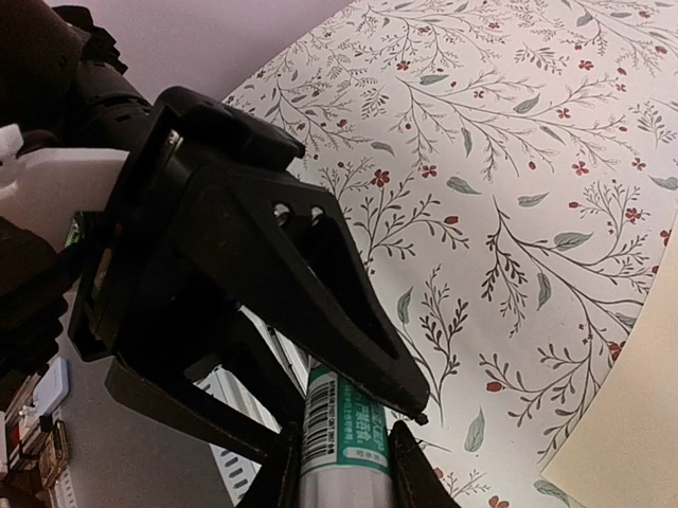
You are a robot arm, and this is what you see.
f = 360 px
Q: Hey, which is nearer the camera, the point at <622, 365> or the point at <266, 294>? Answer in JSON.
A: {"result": "point at <266, 294>"}
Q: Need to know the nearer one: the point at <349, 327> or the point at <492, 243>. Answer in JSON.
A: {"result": "point at <349, 327>"}
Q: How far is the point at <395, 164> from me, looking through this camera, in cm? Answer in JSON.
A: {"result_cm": 32.7}
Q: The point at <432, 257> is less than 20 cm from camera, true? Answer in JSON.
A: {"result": false}
